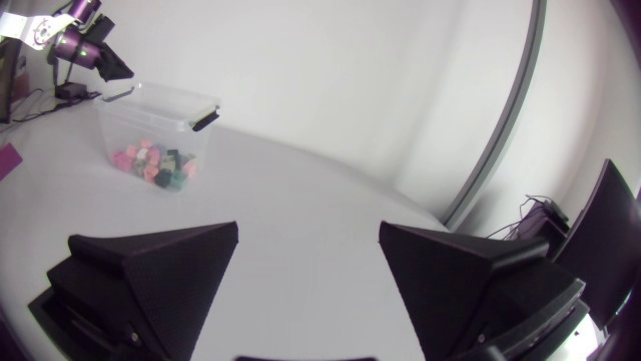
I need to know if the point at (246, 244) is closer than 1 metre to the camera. Yes.
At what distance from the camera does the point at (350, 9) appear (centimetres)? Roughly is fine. 57 centimetres.
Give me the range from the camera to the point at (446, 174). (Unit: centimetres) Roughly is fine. 83 centimetres.
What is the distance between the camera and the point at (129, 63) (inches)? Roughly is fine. 26 inches.
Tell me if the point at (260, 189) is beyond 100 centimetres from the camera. No.
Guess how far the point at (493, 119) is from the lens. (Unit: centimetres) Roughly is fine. 70 centimetres.
